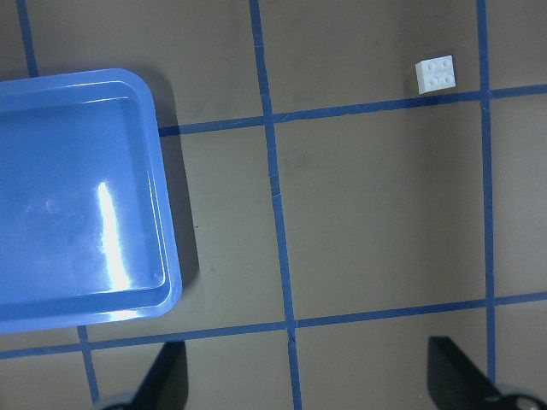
Input: Right or left: which direction should I push the block near (436,72) to widen its gap from the photo's centre line?
Output: Right.
Input: In the picture, is moving to the block near (436,72) from the centre a move away from or towards the right edge?
Output: Towards.
